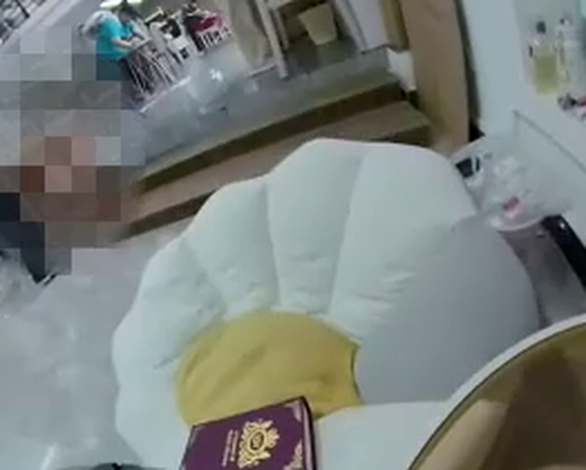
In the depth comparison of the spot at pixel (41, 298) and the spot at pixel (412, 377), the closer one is the spot at pixel (412, 377).
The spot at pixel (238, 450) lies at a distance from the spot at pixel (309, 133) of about 1.7 m.
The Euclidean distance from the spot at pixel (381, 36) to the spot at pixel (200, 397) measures 2.1 m.
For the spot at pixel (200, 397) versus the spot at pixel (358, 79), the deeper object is the spot at pixel (358, 79).
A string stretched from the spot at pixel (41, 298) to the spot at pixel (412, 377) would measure 2.1 m.
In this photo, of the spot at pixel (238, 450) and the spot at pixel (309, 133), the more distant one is the spot at pixel (309, 133).
